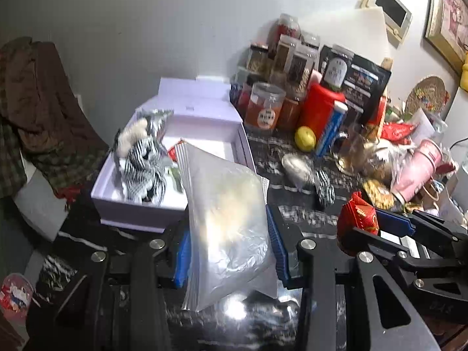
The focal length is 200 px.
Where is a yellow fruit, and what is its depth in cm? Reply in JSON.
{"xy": [305, 138], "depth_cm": 45.1}
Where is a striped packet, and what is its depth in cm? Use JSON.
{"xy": [325, 191], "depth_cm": 34.1}
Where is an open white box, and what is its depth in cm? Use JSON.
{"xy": [139, 209], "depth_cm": 21.8}
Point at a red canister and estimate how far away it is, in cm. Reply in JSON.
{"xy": [319, 108], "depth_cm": 45.1}
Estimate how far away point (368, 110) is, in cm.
43.7
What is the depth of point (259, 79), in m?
0.525
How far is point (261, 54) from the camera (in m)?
0.552
